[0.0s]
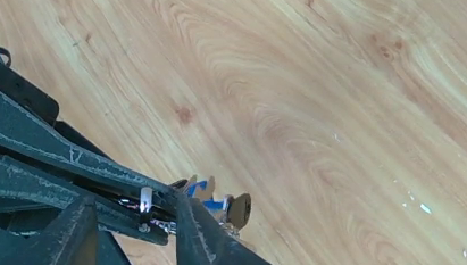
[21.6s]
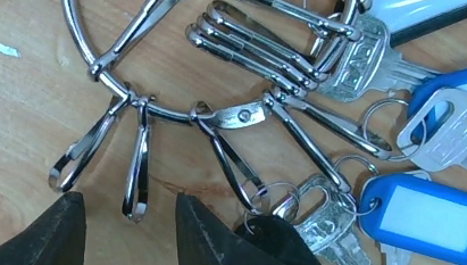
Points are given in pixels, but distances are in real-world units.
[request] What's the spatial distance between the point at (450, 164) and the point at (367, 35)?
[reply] 0.048 metres
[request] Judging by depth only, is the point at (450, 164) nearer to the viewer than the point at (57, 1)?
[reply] no
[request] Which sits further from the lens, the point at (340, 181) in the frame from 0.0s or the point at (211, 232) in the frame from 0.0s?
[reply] the point at (340, 181) in the frame from 0.0s
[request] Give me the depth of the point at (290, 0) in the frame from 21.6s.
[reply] 0.148 metres
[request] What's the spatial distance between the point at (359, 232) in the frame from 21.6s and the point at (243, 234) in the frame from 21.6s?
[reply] 0.037 metres
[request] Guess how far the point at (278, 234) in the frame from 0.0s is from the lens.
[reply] 0.396 metres
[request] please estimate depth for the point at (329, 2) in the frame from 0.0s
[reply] 0.427 metres
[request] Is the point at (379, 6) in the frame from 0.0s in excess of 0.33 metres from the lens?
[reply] yes
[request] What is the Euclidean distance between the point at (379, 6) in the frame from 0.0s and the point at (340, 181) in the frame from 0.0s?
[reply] 0.143 metres
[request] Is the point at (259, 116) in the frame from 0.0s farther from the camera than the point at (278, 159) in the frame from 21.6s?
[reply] yes
